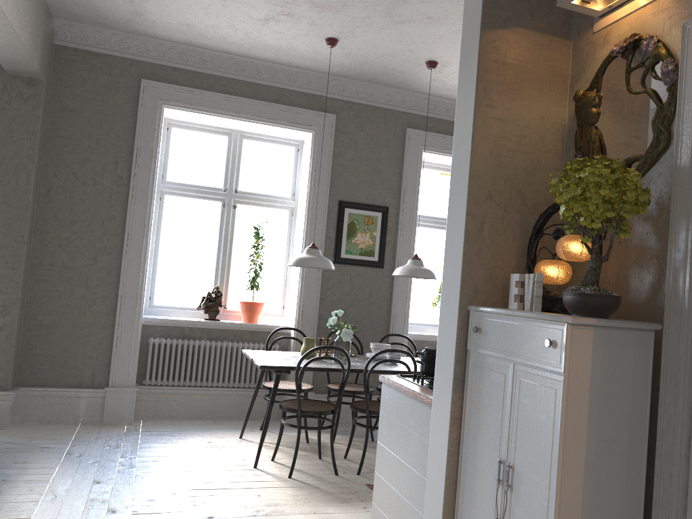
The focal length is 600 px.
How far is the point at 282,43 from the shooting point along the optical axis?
5.00 m

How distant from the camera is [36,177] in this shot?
4.85 metres

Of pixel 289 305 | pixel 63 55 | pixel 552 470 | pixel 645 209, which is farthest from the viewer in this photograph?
pixel 289 305

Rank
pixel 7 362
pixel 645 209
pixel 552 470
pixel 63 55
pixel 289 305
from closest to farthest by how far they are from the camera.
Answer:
pixel 552 470 < pixel 645 209 < pixel 7 362 < pixel 63 55 < pixel 289 305

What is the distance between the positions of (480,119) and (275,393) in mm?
2678

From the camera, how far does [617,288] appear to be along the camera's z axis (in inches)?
88.7

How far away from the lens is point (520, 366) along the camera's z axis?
208cm

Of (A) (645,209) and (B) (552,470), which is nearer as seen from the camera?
(B) (552,470)

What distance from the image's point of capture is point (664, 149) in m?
2.09

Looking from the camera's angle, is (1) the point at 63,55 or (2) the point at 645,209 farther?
(1) the point at 63,55

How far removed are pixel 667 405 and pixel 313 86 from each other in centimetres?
462

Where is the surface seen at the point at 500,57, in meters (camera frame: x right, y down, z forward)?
(0.54, -0.85, 2.53)

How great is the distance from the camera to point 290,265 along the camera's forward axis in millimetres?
4634

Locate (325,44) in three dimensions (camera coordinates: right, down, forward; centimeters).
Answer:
(-38, -177, 495)

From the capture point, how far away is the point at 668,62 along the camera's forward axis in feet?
6.85

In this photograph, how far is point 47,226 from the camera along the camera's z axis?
195 inches

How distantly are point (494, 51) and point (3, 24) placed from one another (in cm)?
313

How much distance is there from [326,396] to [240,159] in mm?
2454

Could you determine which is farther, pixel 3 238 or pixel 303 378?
pixel 303 378

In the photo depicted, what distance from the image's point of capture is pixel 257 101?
18.1ft

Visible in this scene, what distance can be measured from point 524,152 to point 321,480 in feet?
8.74

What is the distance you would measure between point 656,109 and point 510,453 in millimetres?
1326

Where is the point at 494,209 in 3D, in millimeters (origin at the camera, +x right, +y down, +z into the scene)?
(514, -208, 2510)
